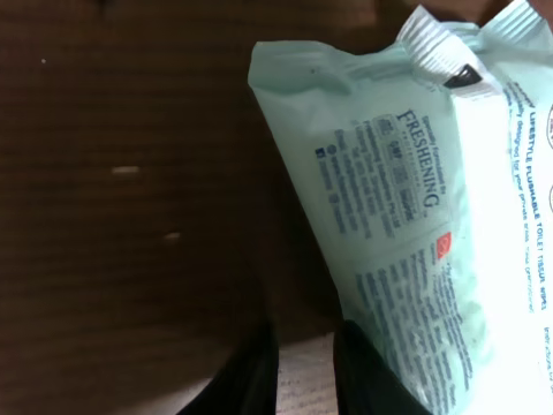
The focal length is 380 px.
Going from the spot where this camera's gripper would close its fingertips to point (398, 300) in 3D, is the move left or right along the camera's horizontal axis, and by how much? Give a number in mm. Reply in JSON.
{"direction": "right", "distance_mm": 22}

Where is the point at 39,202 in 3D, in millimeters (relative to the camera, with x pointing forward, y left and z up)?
(81, 49, 1)

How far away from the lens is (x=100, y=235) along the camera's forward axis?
0.278 ft

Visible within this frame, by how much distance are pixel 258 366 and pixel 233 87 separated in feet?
0.204

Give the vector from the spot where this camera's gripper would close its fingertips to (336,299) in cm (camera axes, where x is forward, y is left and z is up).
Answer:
(0.6, -1.1, 0.9)

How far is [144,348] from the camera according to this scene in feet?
0.295

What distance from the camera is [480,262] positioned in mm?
92

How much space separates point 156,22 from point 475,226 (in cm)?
8.8

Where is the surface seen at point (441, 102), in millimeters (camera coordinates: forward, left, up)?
(84, -38, 24)

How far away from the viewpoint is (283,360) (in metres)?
0.099

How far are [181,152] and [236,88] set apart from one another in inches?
0.77

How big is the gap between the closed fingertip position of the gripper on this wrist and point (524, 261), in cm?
6.4

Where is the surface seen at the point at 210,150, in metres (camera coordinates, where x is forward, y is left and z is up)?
(0.088, 0.015, 0.013)

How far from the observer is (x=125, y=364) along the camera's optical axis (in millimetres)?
89

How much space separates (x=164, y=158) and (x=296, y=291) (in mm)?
46

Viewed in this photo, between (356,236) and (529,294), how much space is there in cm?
5.8

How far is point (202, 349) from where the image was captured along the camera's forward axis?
9.4 cm

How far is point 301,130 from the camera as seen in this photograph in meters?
0.079

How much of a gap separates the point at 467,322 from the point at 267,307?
0.050 metres

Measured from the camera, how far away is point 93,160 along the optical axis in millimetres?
83

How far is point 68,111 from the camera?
80 mm
